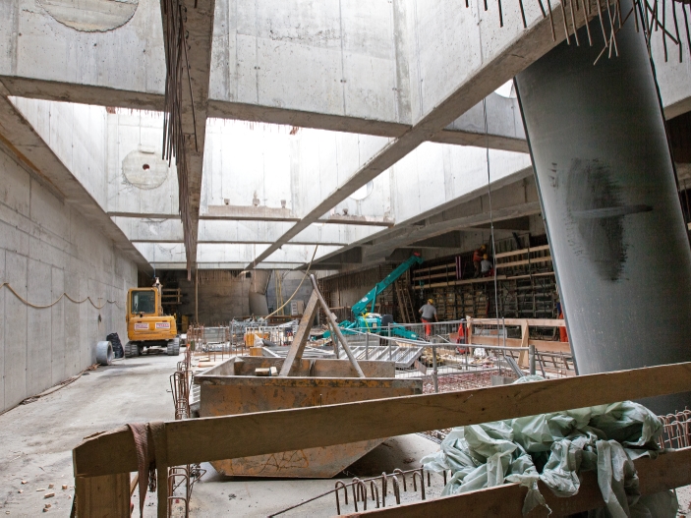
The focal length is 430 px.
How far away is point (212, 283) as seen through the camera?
35.3m

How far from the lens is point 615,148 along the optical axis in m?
5.13

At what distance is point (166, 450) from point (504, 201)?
545 inches

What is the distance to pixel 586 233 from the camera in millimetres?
5255

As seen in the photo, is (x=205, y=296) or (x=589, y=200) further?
(x=205, y=296)

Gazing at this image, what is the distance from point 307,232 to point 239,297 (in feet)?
63.8

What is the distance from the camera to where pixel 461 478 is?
303cm

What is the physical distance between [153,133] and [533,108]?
9.82 metres

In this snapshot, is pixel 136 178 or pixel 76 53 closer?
pixel 76 53

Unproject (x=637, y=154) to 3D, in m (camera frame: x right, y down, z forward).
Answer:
(3.24, -1.16, 5.10)

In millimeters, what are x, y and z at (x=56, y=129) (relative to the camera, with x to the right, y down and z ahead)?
(-5703, -2560, 8122)

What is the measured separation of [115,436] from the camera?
152 cm

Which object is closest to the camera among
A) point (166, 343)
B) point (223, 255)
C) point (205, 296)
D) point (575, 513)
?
point (575, 513)

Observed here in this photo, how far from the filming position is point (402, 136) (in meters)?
7.56

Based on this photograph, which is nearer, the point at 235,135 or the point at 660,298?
the point at 660,298

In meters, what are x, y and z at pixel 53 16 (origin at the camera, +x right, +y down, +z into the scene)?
(-3.97, -3.30, 5.59)

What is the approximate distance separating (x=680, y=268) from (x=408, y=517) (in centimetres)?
452

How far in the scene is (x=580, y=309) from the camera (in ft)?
17.4

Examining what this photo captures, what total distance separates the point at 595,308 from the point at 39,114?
29.9 ft

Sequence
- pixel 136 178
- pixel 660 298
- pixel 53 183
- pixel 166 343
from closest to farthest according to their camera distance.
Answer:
pixel 660 298 → pixel 53 183 → pixel 136 178 → pixel 166 343

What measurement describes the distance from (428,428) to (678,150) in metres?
10.7

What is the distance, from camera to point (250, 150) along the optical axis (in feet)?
42.8

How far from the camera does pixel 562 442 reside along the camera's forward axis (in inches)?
106
